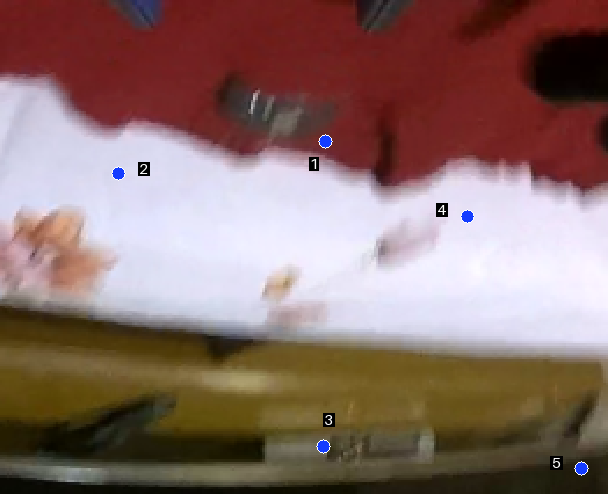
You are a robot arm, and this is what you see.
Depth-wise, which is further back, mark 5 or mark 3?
Mark 5.
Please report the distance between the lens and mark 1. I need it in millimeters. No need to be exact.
Roughly 250 mm.
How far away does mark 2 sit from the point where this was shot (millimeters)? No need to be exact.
Roughly 255 mm.
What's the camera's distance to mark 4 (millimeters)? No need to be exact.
Roughly 328 mm.
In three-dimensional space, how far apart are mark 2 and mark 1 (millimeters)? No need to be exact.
Roughly 79 mm.
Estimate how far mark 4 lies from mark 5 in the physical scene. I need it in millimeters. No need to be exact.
Roughly 1046 mm.
